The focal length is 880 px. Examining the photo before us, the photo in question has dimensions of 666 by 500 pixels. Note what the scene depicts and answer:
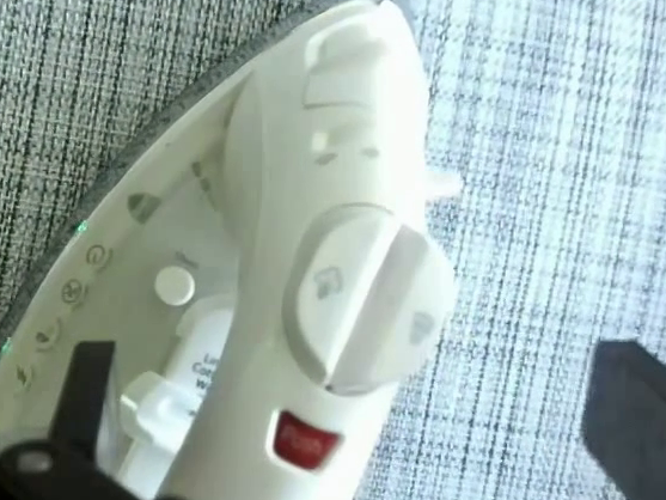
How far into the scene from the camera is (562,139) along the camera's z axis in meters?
0.307

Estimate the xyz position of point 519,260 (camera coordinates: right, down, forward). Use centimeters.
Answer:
(6.1, 0.4, 30.6)

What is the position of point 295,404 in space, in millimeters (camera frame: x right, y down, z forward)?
(-7, 28, 156)

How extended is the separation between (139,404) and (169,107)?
91mm

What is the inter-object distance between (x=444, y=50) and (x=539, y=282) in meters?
0.084

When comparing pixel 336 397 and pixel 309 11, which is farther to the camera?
pixel 309 11

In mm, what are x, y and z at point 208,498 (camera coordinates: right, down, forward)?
(-23, 45, 157)

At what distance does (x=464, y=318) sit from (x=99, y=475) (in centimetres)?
20.4

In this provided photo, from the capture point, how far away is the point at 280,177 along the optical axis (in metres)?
0.188

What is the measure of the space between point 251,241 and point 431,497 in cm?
14.9

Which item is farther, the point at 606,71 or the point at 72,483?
the point at 606,71

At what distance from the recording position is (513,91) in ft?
0.986

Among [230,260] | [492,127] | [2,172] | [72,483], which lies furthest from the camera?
[492,127]

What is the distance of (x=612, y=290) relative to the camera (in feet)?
1.037

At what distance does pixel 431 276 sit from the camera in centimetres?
16.2

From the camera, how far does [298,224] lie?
175 millimetres

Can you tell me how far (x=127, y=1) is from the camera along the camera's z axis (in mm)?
259

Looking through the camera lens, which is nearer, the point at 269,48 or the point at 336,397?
the point at 336,397

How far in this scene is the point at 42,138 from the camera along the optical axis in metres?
0.253

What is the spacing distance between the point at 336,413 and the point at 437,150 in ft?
0.506

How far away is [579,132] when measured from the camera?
1.012 feet

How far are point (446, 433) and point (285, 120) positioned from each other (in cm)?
14.2

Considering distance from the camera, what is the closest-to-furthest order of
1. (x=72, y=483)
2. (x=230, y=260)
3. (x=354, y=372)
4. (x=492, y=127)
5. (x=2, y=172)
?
(x=72, y=483)
(x=354, y=372)
(x=230, y=260)
(x=2, y=172)
(x=492, y=127)
